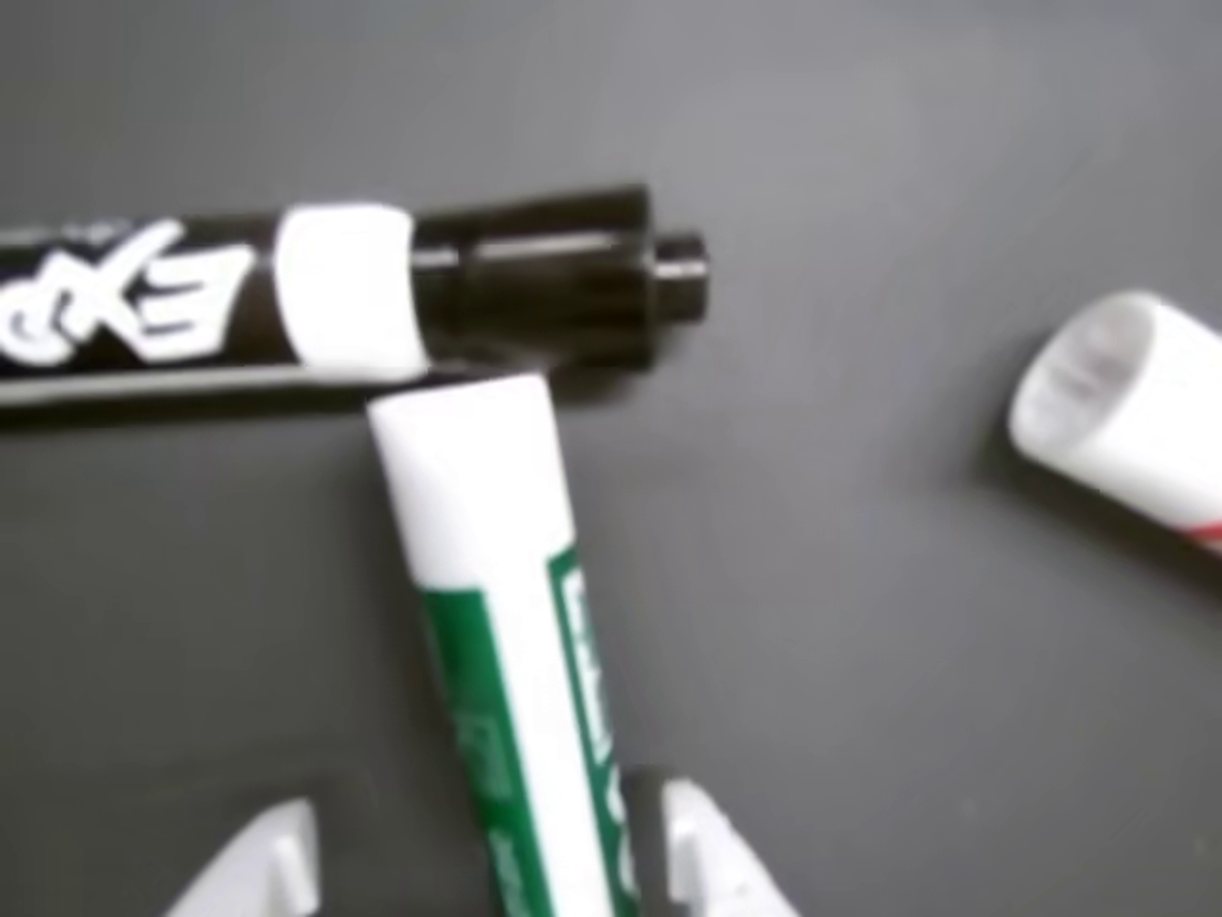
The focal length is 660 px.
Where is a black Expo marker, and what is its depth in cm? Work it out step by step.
Position in the image: (380, 289)
Edge pixels: (346, 205), (357, 382)
Size in the image = √((357 - 346)² + (382 - 205)²) = 177 px
Actual size ≈ 1.7 cm
Depth = focal length × actual size / size in the image = 660 × 1.7 / 177 = 6.3 cm
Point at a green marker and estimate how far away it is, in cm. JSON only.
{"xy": [503, 686], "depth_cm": 6.8}
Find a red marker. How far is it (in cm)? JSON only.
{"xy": [1129, 409], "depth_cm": 5.9}
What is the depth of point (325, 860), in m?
0.09
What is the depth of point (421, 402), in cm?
6.2
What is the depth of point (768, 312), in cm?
7.4
